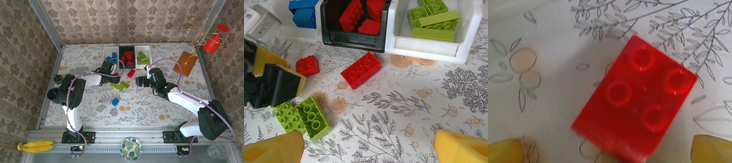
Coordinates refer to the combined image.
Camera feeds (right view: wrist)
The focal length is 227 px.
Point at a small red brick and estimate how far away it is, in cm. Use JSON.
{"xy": [635, 100], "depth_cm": 8.5}
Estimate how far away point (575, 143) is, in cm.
10.2
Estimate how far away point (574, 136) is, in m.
0.103
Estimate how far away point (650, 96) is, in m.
0.085
